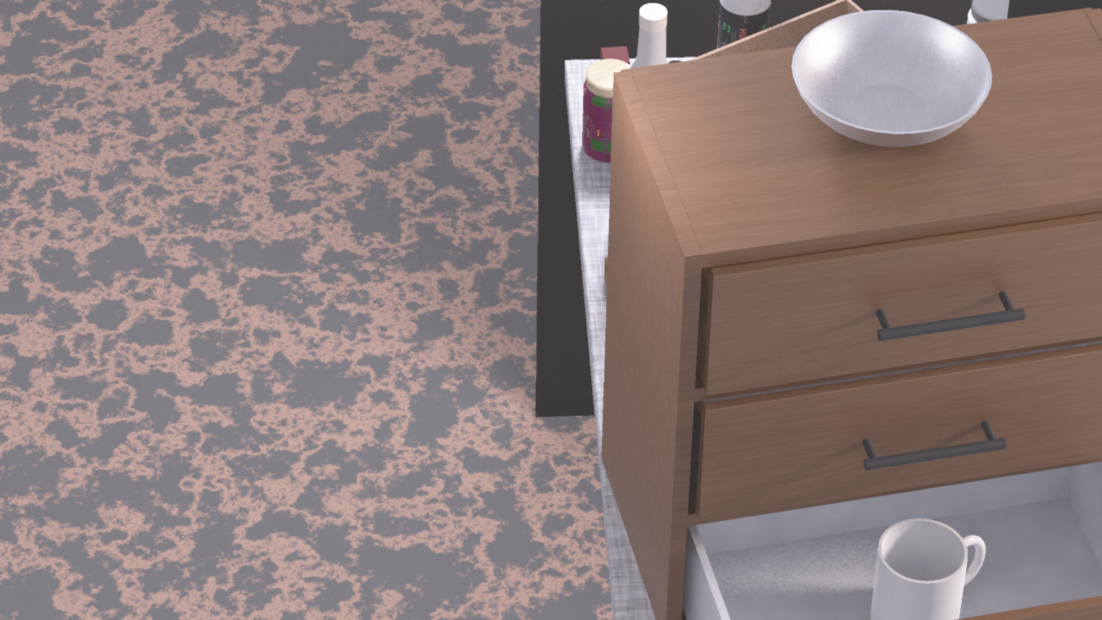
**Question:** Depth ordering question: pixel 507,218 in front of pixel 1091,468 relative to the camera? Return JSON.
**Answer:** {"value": false}

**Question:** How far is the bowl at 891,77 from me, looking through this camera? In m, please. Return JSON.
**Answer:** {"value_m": 3.17}

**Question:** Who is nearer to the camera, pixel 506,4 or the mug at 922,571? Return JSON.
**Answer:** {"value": "mug at 922,571"}

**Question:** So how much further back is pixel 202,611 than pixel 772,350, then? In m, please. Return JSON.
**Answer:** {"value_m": 1.54}

